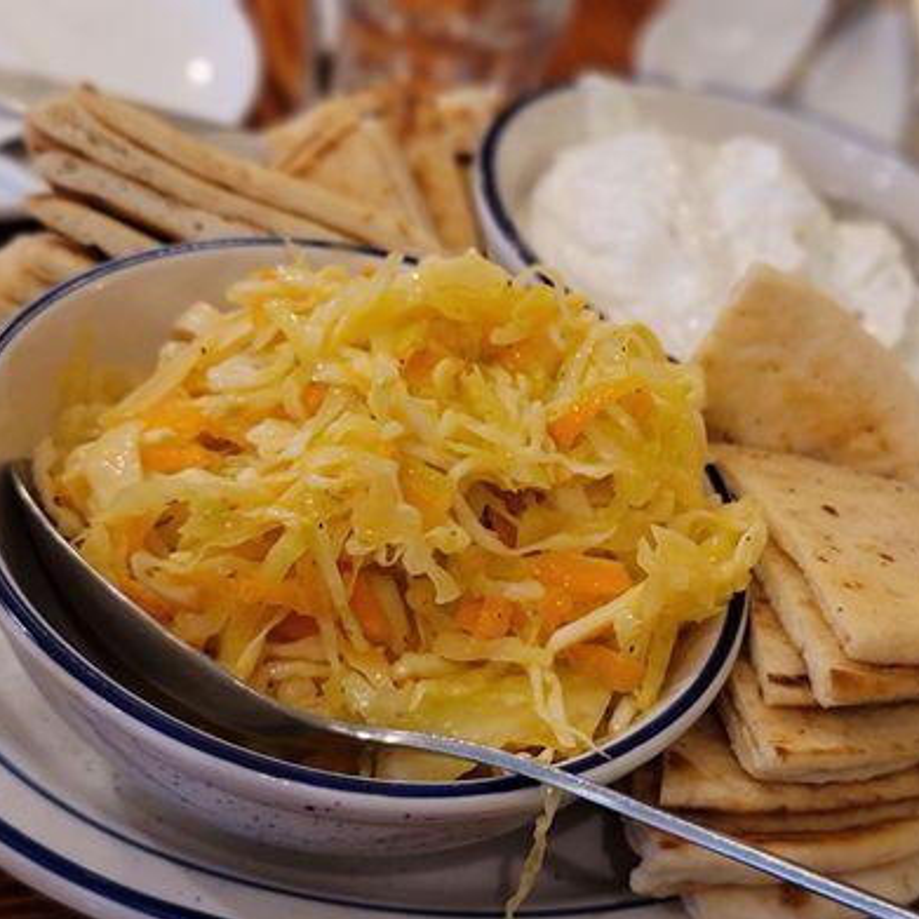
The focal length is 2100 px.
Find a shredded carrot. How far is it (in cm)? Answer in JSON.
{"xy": [588, 410], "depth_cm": 36.3}
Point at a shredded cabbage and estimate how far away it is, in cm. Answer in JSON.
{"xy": [410, 501], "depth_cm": 35.1}
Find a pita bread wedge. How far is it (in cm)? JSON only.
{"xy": [915, 565], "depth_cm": 37.3}
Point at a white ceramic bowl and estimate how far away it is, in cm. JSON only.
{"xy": [828, 177], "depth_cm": 55.0}
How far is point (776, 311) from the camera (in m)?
0.401
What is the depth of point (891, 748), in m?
0.358
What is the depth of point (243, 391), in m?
0.366
